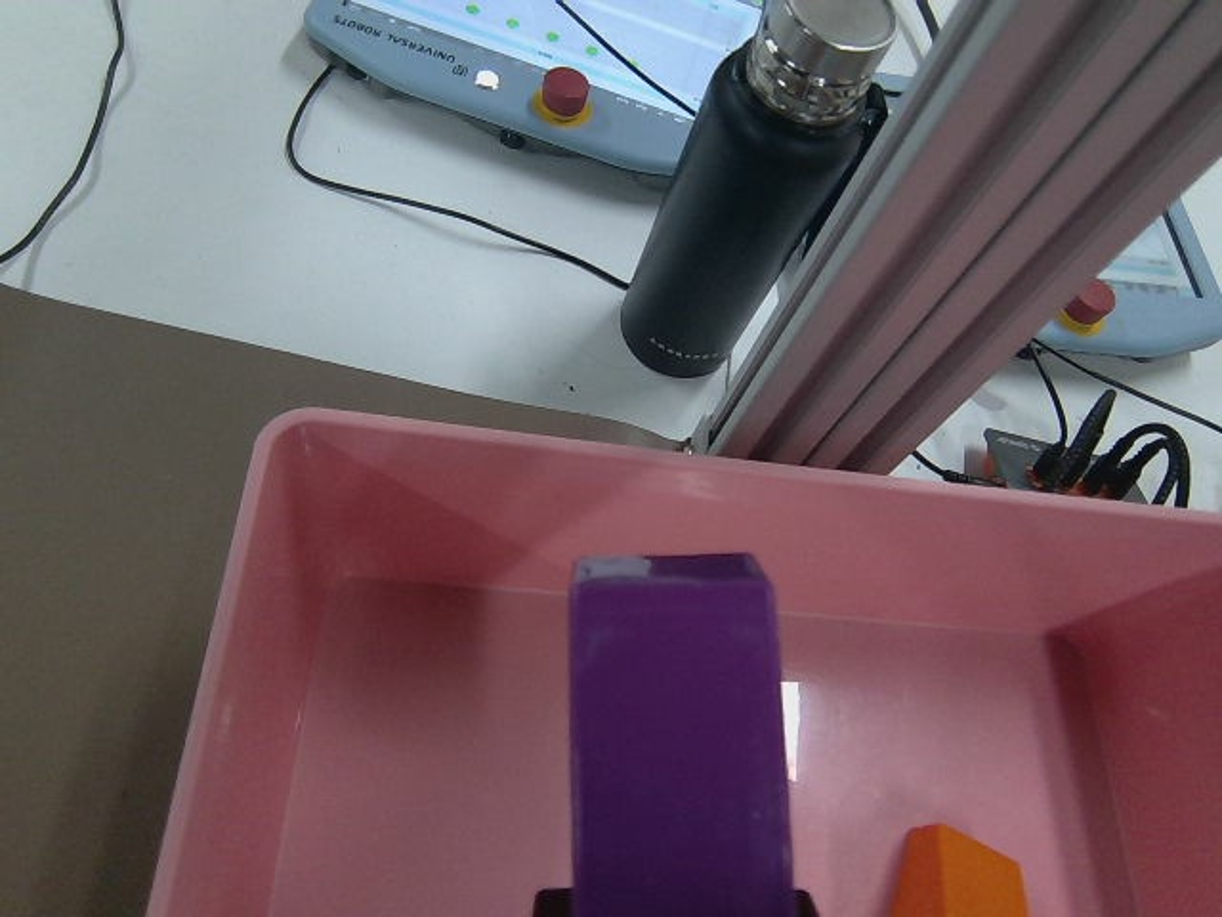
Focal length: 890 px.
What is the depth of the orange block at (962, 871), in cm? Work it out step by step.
Actual size ≈ 3.8 cm
Opposite edges: (902, 871), (1020, 871)
Apparent size = 1020 − 902 = 118 px
Depth = focal length × actual size / apparent size = 890 × 3.8 / 118 = 28.7 cm
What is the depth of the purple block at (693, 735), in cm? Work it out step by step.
Actual size ≈ 3.1 cm
Opposite edges: (571, 737), (781, 735)
Apparent size = √((781 − 571)² + (737 − 735)²) = 210 px
Depth = focal length × actual size / apparent size = 890 × 3.1 / 210 = 13.1 cm
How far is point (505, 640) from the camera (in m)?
0.320
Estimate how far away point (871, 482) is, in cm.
26.5
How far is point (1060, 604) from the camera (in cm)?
34.0
